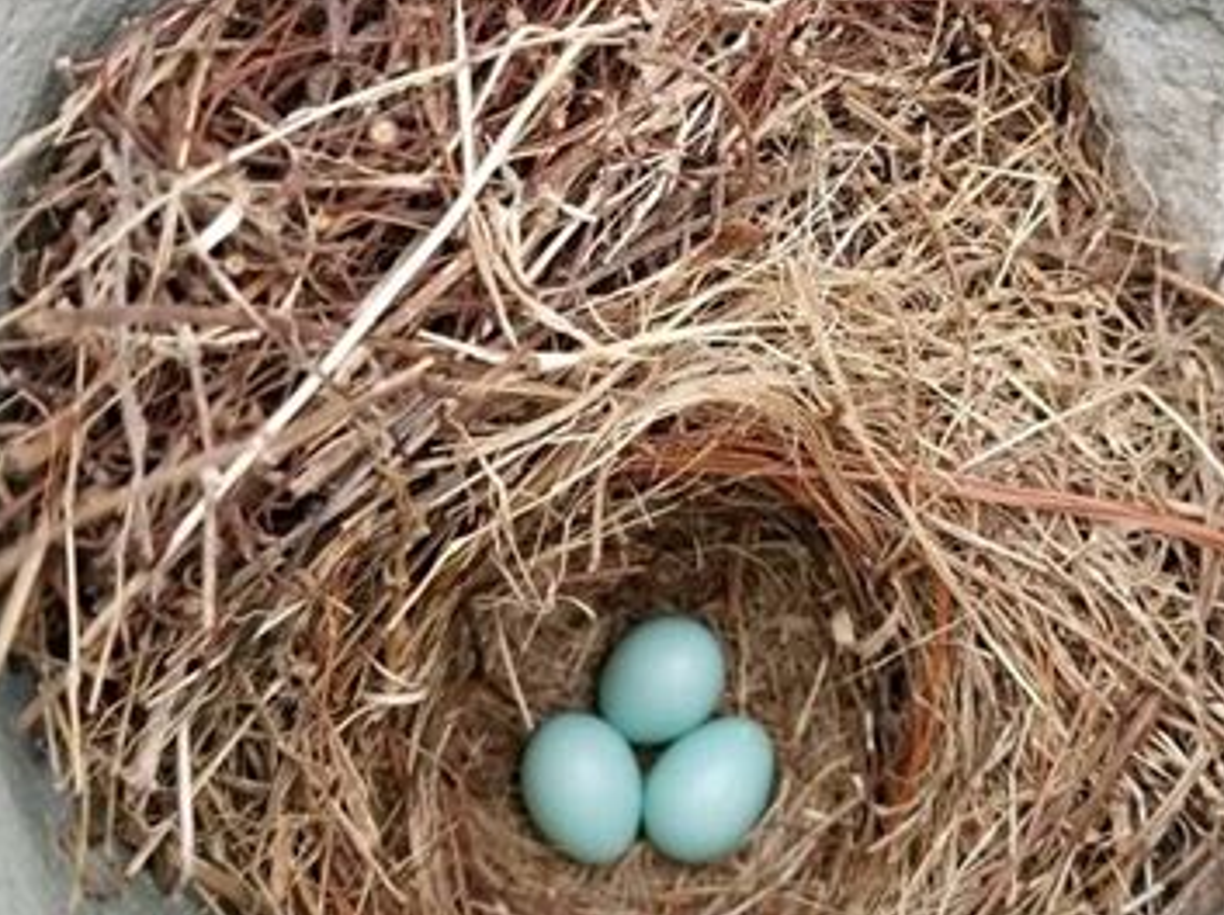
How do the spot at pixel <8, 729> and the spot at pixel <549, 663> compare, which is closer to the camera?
the spot at pixel <8, 729>
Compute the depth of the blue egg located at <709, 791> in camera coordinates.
49.5 cm
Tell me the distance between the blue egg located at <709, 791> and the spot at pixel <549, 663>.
3.3 cm
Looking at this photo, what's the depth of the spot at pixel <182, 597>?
44.6 cm
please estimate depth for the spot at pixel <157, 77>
44.3 cm
